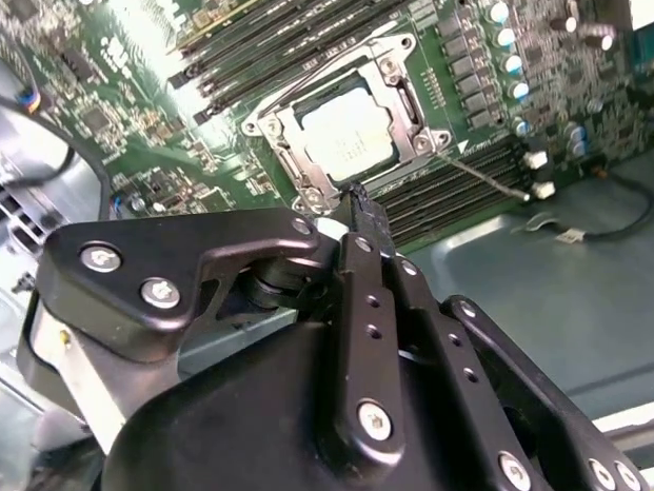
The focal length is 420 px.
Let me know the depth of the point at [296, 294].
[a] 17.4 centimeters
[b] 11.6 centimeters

b

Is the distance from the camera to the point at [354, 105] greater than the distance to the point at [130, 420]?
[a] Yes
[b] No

a

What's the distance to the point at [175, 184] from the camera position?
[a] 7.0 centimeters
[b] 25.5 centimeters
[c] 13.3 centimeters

b

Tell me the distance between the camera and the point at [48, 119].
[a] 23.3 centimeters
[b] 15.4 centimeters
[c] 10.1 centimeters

a

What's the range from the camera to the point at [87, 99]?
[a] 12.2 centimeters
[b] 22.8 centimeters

b

